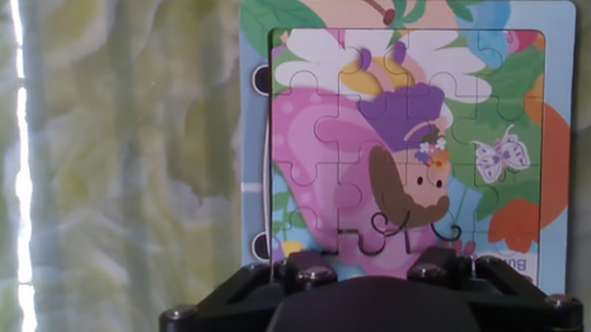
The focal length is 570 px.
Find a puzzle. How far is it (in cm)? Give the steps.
Position in the image: (417, 130)
Endpoints: (269, 144), (569, 146)
Size in pixels = sqrt((569 - 269)^2 + (146 - 144)^2) = 300 px
True size: about 13.7 cm
Distance from the camera = focal length * true size / size in pixels = 570 * 13.7 / 300 = 26.0 cm
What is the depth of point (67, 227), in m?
0.266
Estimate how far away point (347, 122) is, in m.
0.259
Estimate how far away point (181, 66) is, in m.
0.260
